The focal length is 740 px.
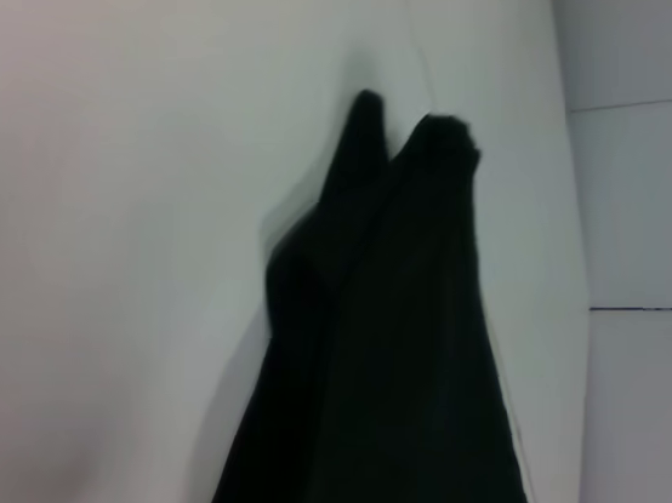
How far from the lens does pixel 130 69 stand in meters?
0.183

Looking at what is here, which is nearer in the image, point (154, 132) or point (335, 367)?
point (154, 132)

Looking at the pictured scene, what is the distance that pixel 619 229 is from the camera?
1.134m

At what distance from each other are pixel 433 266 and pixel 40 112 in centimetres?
18.9

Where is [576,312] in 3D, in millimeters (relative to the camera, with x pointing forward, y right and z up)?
(1062, 342, -87)

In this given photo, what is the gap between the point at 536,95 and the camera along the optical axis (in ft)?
2.598

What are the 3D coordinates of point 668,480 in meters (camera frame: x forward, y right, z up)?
(1.018, 0.453, -0.313)

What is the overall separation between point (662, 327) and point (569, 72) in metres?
0.435

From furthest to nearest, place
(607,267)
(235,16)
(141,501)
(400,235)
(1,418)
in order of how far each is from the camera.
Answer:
(607,267) > (400,235) > (235,16) > (141,501) > (1,418)

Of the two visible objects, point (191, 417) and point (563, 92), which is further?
point (563, 92)

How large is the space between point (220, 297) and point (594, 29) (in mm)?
903

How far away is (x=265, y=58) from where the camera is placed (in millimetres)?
248

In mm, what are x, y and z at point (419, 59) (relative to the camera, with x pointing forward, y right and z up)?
(408, 45, 105)

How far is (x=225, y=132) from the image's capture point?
0.222 metres

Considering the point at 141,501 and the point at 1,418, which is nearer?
the point at 1,418

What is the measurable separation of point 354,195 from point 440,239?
5.0 cm

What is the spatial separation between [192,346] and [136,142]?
57 millimetres

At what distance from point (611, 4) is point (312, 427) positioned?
34.93 inches

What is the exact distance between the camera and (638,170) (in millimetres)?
1071

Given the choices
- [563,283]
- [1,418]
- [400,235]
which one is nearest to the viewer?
[1,418]

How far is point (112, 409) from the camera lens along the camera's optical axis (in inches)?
6.75

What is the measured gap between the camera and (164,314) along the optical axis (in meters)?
0.191

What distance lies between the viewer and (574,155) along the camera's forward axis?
1.090m
